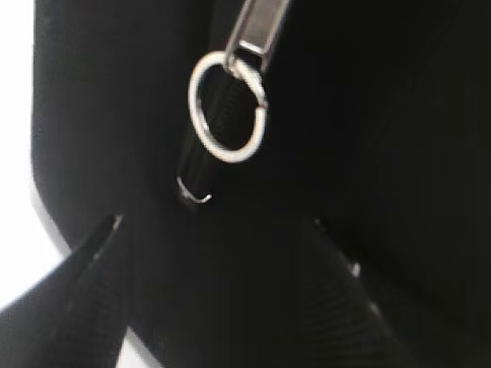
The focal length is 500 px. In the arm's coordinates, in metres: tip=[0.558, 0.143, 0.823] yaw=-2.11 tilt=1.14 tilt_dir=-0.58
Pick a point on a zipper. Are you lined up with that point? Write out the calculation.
Zipper: at (263, 16)
Spot straight below the gripper: (210, 298)
Gap right in the picture ~ 0.004 m
Gap up in the picture ~ 0.024 m
Picture right, in the arm's axes = (cos(yaw), sin(yaw)) = (cos(-2.11), sin(-2.11)) = (-0.513, -0.858)
Picture up, in the arm's axes = (-sin(yaw), cos(yaw)) = (0.858, -0.513)
Move = gap right * picture right + gap up * picture up = 0.004 * (-0.513, -0.858) + 0.024 * (0.858, -0.513) = (0.019, -0.016) m
Target = tip + move = (0.558, 0.143) + (0.019, -0.016) = (0.577, 0.127) m
Distance to move = sqrt(0.019**2 + (-0.016)**2) = 0.025 m
Lined up (within 0.02 m)? 0.025 >= 0.02, so no
